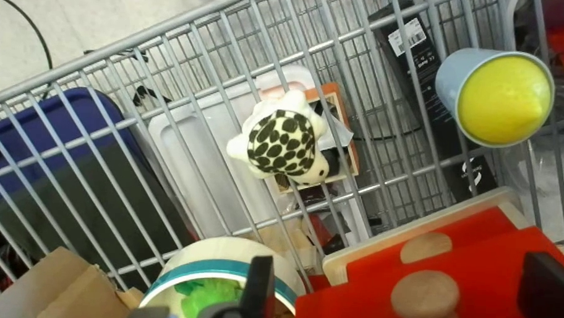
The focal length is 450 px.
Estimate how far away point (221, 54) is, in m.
0.89
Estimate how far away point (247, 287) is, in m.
0.13
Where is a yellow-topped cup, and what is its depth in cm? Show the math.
Position in the image: (495, 84)
Edge pixels: (490, 146), (497, 50)
Size in the image = √((497 − 490)² + (146 − 50)²) = 96 px
Real size ≈ 4.7 cm
Depth = focal length × real size / size in the image = 450 × 4.7 / 96 = 22.0 cm
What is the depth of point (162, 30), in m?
0.28
